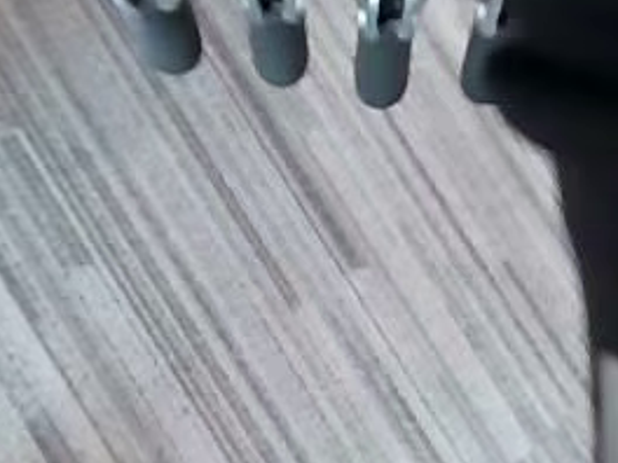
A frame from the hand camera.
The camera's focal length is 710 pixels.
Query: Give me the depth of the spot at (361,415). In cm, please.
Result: 60.0 centimetres
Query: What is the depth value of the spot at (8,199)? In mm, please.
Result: 574 millimetres
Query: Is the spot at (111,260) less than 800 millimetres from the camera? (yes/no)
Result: Yes
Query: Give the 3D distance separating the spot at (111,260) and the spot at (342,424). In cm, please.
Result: 23.2 centimetres
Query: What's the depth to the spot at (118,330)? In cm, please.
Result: 57.3 centimetres
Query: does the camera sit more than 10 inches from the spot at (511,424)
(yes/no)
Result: Yes
